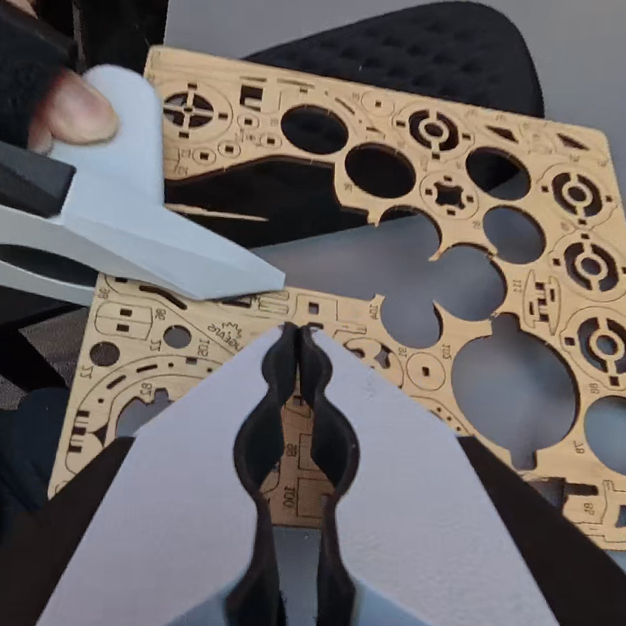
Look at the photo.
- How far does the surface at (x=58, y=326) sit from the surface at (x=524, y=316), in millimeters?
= 1334
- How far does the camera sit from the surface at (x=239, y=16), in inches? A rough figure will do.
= 15
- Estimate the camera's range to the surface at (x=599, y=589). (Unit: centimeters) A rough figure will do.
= 7
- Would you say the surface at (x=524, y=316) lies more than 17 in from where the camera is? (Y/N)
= N.
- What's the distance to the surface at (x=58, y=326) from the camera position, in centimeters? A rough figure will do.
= 133
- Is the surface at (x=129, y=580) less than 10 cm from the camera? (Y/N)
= Y.
